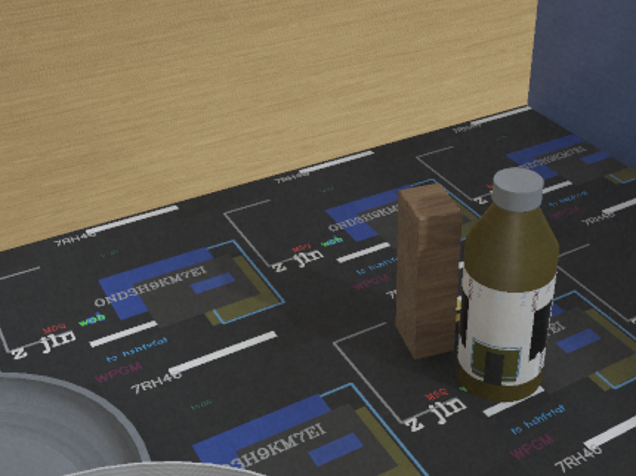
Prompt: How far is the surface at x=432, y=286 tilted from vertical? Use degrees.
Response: 0

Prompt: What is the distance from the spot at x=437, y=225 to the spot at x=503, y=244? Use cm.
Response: 5

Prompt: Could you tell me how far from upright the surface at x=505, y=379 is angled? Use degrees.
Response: 0

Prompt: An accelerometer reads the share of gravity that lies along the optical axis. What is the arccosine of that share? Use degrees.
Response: 56

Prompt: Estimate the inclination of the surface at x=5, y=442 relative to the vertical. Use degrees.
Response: 90

